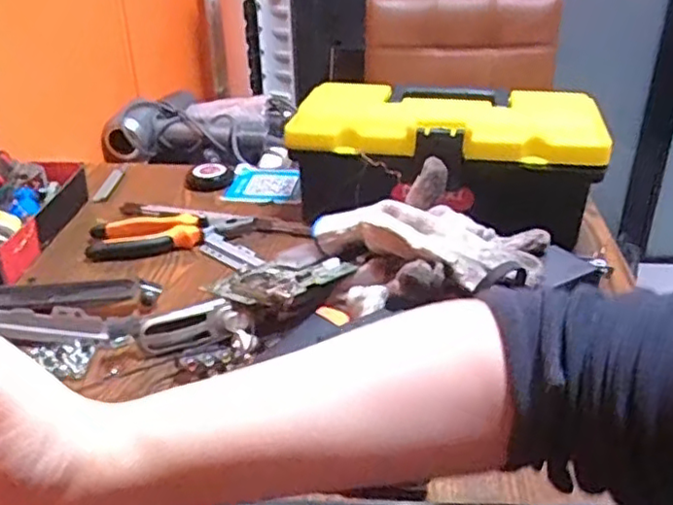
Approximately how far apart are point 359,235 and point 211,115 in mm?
671

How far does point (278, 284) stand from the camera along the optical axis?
0.52m

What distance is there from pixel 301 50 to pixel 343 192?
1.47m

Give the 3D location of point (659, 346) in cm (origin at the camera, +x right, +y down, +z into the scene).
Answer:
(12.7, 3.7, 26.2)

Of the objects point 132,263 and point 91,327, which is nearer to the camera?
point 91,327

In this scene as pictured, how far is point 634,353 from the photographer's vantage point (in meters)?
0.27

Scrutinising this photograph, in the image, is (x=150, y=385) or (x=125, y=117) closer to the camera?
(x=150, y=385)

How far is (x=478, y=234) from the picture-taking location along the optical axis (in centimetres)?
57.4

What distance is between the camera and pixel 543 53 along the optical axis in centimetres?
123.7

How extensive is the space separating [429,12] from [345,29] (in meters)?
0.65

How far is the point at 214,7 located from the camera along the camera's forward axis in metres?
1.60

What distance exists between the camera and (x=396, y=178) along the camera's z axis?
626 mm

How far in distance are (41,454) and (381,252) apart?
37.0 centimetres

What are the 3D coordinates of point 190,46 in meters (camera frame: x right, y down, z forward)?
(-0.378, -0.534, 1.723)

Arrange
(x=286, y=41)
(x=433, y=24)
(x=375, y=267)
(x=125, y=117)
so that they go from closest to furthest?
(x=375, y=267) → (x=125, y=117) → (x=433, y=24) → (x=286, y=41)

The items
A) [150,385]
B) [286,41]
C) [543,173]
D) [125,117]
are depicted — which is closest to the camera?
[150,385]

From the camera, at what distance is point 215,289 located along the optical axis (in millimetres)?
568

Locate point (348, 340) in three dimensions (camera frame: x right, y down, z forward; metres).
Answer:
(0.005, 0.039, 0.293)

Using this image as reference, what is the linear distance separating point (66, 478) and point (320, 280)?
33.2 cm

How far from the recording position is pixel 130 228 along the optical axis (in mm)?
669

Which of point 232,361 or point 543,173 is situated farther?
point 543,173

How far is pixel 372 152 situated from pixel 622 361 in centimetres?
40.6

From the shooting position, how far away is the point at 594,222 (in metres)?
0.72
